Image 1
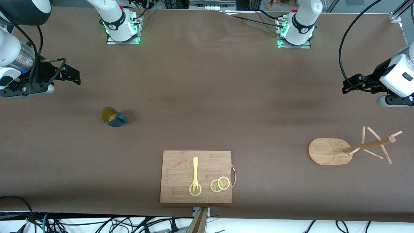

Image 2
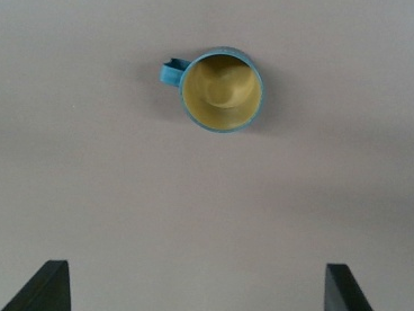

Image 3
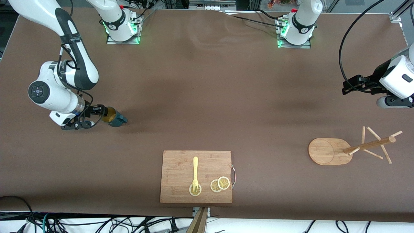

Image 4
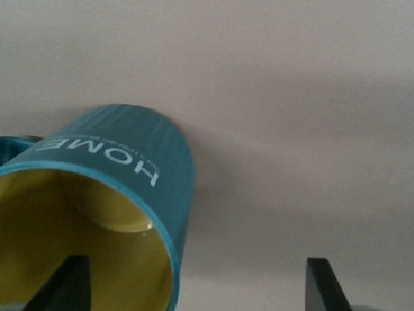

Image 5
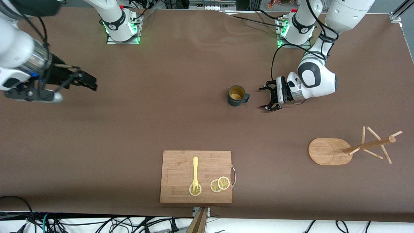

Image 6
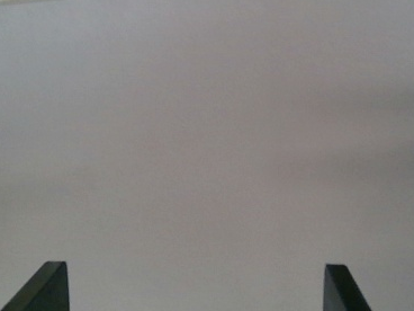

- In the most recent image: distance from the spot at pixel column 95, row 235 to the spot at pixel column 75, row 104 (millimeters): 198
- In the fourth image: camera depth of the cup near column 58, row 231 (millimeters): 229
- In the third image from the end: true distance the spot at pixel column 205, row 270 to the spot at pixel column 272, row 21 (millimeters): 146
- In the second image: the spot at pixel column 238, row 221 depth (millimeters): 578
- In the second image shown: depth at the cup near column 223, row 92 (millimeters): 523
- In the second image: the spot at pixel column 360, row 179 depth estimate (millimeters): 547
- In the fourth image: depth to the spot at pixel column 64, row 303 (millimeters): 139
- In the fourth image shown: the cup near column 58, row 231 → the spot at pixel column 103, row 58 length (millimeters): 90
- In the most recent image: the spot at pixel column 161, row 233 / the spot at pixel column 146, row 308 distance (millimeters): 128
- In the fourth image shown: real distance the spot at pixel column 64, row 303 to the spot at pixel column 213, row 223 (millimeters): 121
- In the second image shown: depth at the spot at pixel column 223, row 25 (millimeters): 498
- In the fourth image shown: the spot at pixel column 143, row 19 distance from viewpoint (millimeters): 214
